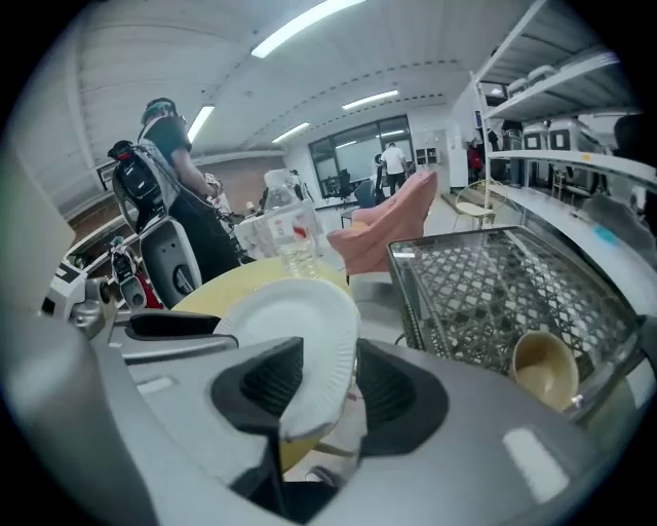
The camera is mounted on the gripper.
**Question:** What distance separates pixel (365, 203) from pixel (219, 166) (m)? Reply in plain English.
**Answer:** Estimated: 4.54 meters.

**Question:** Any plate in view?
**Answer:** Yes.

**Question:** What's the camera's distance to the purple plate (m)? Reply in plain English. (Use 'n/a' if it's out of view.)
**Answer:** n/a

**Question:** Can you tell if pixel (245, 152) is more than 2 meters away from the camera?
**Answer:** Yes.

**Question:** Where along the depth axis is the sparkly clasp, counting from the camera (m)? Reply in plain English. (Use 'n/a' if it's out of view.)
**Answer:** n/a

